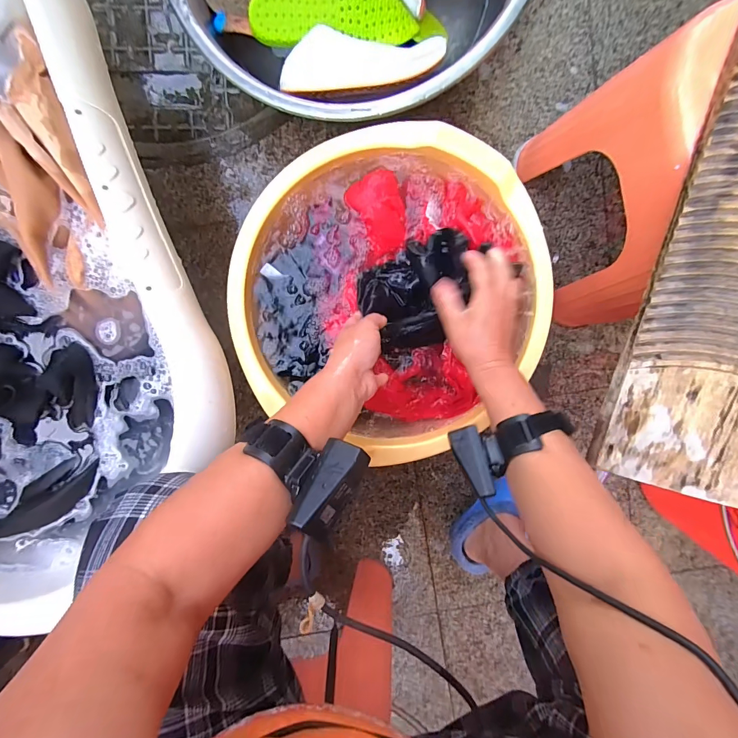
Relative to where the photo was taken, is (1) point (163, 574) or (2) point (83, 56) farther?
(2) point (83, 56)

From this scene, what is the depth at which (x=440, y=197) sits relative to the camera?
45.7cm

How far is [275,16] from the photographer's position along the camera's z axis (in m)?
0.513

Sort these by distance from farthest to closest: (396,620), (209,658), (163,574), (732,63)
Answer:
(396,620), (732,63), (209,658), (163,574)

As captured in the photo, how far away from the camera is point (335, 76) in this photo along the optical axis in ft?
1.756

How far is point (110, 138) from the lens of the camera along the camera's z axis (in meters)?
0.408

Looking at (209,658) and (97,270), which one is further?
(97,270)

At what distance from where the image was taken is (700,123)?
0.349 m

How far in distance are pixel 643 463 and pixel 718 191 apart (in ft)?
0.889

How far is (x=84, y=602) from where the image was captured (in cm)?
19.9

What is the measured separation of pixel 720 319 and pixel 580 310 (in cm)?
21.0

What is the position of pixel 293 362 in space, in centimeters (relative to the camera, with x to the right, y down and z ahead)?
(-10.2, -0.9, 48.9)

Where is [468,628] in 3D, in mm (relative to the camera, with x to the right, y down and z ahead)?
(200, 522, 727)

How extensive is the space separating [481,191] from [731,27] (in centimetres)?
25.0

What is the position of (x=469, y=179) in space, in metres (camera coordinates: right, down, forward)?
(0.126, -0.237, 0.451)

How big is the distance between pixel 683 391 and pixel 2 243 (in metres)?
0.744

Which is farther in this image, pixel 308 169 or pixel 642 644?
pixel 308 169

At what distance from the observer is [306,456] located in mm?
283

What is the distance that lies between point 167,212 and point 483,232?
0.534 m

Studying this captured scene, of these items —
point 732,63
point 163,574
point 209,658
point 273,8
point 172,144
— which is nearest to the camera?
point 163,574

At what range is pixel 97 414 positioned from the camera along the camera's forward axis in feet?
1.443

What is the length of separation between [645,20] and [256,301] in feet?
2.591

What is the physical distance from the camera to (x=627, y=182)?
42.1 centimetres
